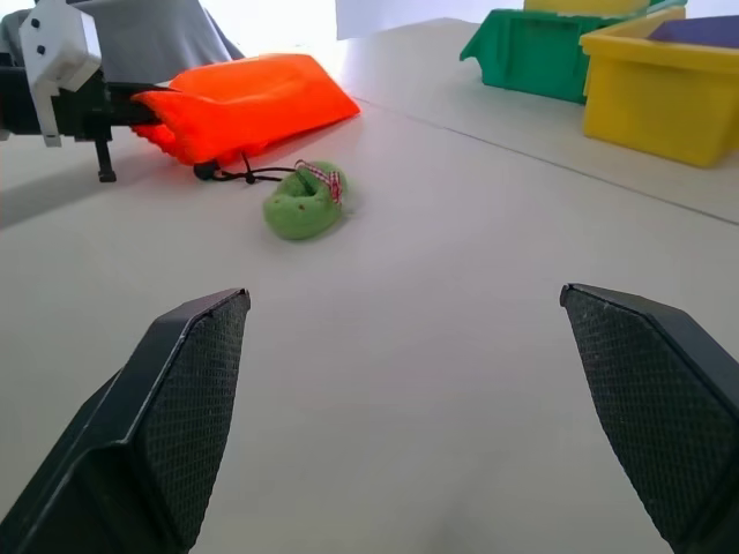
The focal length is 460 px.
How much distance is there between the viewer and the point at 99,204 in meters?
0.341

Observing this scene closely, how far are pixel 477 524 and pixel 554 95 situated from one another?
17.77 inches

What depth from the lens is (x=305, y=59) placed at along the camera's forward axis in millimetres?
458

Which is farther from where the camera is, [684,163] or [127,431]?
[684,163]

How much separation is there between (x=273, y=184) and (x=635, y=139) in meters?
0.284

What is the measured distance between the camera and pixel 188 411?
68 mm

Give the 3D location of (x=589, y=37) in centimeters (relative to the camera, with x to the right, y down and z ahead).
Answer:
(17.2, -18.2, 34.6)

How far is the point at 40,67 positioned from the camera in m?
0.291

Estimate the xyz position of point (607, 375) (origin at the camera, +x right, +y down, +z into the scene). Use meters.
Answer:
(0.045, 0.018, 0.083)

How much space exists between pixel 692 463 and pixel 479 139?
1.200ft

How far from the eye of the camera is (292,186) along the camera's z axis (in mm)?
309

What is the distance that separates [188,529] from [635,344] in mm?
76

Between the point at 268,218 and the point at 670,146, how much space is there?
11.73 inches

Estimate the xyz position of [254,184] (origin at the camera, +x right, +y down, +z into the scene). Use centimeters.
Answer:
(-8.5, -7.1, 35.3)

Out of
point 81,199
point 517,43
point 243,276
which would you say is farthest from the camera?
point 517,43

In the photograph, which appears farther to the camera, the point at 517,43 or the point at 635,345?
the point at 517,43

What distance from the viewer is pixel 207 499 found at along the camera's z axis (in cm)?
7.2

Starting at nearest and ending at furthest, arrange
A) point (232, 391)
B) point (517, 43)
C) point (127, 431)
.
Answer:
point (127, 431) < point (232, 391) < point (517, 43)

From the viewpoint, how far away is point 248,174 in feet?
1.162

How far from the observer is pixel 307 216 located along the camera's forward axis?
0.920 ft

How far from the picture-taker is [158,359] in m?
0.066

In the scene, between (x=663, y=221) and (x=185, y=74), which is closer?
(x=663, y=221)
